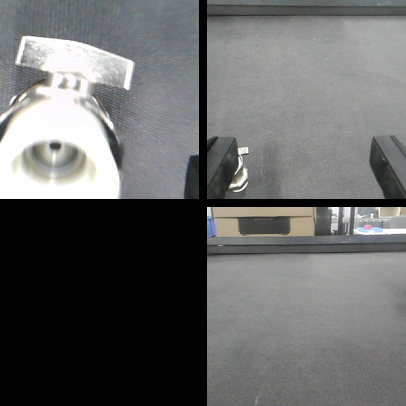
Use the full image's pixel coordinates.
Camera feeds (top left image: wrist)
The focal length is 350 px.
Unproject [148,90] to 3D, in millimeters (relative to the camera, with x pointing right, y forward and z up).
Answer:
(27, 205, 5)

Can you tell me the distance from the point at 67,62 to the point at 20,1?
0.161 feet

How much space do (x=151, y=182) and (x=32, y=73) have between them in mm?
95

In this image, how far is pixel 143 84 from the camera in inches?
8.02

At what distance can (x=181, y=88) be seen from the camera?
206 mm

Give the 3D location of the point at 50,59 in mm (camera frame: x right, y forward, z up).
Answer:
(-25, 176, 20)

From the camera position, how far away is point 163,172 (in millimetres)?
215

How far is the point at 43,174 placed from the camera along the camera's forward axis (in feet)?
0.552

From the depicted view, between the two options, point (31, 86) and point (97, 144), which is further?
point (31, 86)

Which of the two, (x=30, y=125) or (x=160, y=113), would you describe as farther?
(x=160, y=113)

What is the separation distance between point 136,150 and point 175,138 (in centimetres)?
2.4

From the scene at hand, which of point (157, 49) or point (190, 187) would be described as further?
point (157, 49)

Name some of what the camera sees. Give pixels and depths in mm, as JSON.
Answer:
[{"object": "valve", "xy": [52, 167], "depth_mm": 173}]

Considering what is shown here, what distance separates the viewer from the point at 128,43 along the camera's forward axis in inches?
7.83

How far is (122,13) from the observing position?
0.642ft

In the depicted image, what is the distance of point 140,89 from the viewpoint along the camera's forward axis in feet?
0.670

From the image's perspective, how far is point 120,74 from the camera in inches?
7.57

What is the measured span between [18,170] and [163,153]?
9.2 centimetres
